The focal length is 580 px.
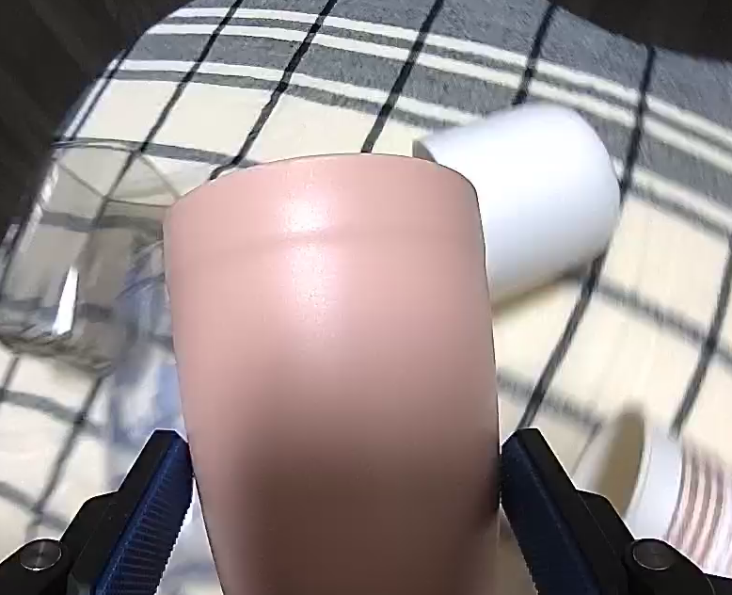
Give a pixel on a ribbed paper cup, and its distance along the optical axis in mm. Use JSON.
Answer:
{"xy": [714, 502], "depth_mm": 146}

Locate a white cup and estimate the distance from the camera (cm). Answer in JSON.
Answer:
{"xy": [526, 201], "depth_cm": 18.7}

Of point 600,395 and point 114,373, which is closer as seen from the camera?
point 600,395

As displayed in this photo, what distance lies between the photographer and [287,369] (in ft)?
0.311

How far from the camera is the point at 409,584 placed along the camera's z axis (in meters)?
0.095

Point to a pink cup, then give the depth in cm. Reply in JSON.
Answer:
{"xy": [338, 398], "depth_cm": 9.4}

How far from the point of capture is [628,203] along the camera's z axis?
245 mm

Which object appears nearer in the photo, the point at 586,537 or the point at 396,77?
the point at 586,537

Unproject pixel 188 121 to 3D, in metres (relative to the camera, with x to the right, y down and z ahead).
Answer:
(-0.099, -0.098, 0.304)

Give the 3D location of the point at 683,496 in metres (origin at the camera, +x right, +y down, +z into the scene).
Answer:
(0.094, 0.058, 0.145)

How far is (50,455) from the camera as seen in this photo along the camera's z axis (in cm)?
24.8

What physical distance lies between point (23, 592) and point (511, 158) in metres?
0.182

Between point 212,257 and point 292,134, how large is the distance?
204 millimetres

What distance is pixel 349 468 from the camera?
3.70 inches

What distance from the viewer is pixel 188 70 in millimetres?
319

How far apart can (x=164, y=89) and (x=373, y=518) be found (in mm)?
300

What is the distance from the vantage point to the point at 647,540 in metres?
0.075

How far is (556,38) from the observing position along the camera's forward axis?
0.933ft

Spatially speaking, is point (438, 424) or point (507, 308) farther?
point (507, 308)

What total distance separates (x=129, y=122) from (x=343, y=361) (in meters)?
0.280
